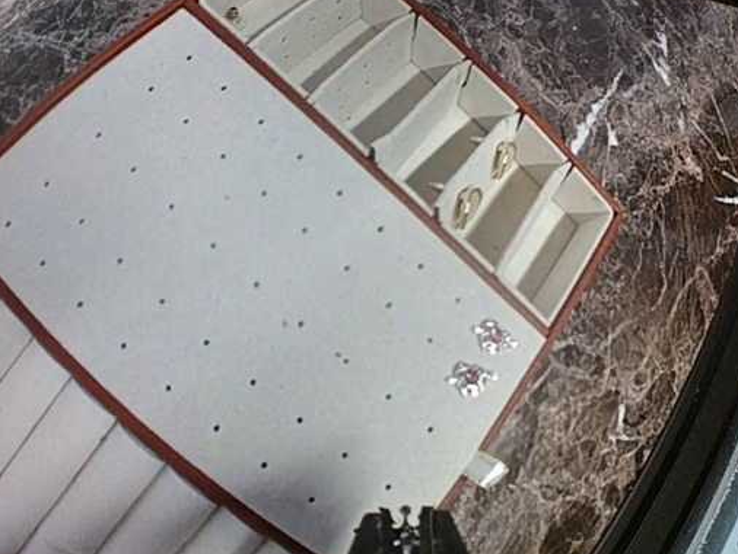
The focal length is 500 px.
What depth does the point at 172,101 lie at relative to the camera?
0.121m

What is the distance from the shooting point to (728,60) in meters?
0.268

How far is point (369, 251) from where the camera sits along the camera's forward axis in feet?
0.429

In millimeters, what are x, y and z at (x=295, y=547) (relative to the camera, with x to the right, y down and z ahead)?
(-19, 67, 111)

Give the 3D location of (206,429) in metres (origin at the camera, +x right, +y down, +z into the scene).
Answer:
(-0.038, 0.036, 0.110)

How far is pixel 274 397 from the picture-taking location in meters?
0.117

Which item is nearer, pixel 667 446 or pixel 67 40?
pixel 67 40

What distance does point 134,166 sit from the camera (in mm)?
115

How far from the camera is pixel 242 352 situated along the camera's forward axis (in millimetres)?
116

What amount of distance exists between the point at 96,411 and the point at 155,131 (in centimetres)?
7.1

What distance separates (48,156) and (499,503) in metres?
0.172

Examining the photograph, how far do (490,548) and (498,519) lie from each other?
0.011 meters

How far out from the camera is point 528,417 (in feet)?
0.535

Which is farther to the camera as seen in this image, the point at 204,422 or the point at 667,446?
the point at 667,446

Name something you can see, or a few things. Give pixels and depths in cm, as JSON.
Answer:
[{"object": "mixed jewelry", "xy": [493, 337], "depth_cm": 13.6}]

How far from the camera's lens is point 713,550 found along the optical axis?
180 mm

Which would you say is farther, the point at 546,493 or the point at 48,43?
the point at 546,493

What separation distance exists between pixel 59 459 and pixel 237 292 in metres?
0.061
